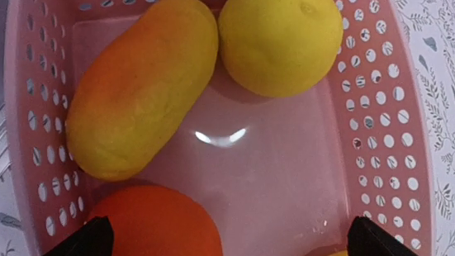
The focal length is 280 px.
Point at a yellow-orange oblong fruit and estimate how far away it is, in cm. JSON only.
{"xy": [137, 85], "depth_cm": 12.5}
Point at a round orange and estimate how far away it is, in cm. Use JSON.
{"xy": [154, 242], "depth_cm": 10.8}
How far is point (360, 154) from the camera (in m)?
0.193
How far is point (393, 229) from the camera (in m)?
0.161
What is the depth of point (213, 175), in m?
0.181
